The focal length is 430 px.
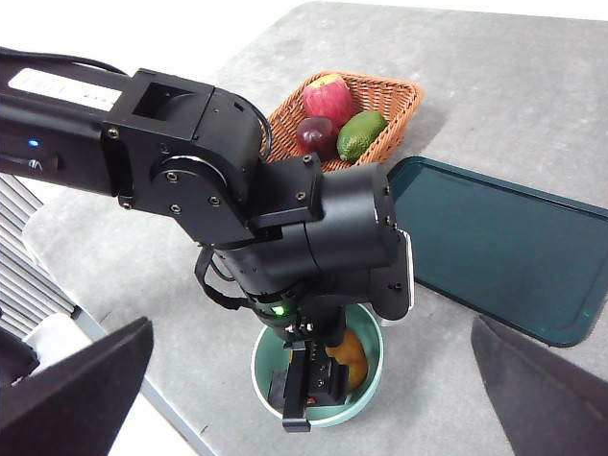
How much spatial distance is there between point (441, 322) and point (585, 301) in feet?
0.416

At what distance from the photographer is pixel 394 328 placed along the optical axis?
43.3cm

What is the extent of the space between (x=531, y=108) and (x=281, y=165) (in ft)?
1.543

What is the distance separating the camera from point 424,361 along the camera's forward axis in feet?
1.324

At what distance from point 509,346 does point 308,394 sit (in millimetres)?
222

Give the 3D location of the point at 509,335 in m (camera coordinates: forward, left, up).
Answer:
(0.105, -0.050, -0.026)

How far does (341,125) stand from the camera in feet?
1.999

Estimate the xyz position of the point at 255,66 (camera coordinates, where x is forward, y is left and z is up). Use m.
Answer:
(0.874, 0.098, 0.325)

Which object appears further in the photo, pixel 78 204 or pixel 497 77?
pixel 78 204

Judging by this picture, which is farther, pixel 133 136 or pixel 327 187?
pixel 327 187

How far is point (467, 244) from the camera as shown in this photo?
464 mm

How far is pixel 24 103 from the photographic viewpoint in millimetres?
192

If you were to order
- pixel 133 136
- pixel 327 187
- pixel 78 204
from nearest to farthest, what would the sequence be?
pixel 133 136, pixel 327 187, pixel 78 204

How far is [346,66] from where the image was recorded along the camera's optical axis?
773 mm

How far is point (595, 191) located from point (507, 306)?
0.569 ft

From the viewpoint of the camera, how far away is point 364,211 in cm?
21.8

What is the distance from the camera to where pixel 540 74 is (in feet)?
1.989

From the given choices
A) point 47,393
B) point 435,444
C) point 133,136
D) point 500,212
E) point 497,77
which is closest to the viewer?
point 47,393

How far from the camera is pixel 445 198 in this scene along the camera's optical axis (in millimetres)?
513

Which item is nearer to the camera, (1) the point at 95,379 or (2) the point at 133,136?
(1) the point at 95,379

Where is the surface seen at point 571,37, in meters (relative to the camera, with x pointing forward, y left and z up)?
(0.636, -0.398, 0.283)

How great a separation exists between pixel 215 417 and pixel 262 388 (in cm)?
8.6

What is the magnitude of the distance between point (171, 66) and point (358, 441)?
3.123 feet
